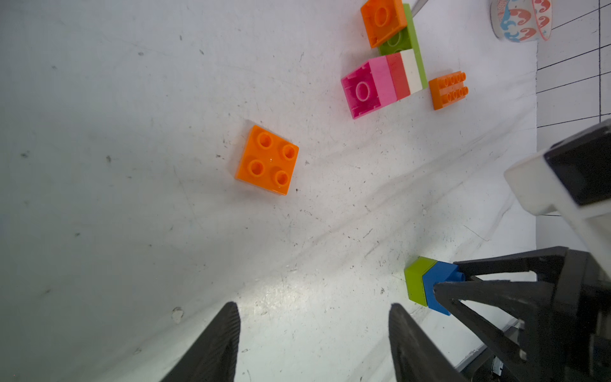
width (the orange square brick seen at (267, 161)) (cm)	3.2
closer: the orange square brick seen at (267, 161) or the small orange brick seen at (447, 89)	orange square brick
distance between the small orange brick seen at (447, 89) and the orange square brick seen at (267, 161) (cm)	23.6
